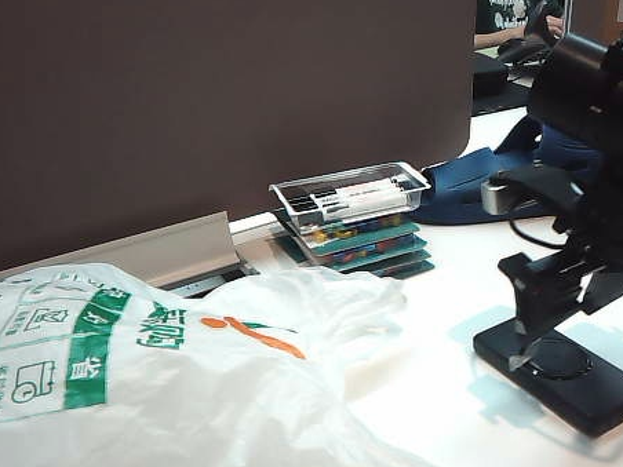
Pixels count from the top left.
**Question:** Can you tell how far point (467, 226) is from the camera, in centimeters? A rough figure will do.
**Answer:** Approximately 81 cm

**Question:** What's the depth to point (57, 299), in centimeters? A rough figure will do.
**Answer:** Approximately 41 cm

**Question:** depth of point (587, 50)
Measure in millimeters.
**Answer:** Approximately 393 mm

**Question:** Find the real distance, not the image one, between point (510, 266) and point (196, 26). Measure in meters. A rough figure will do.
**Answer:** Approximately 0.46 m

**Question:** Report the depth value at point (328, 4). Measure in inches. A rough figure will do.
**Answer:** Approximately 31 in

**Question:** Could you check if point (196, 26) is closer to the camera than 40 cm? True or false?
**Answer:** False

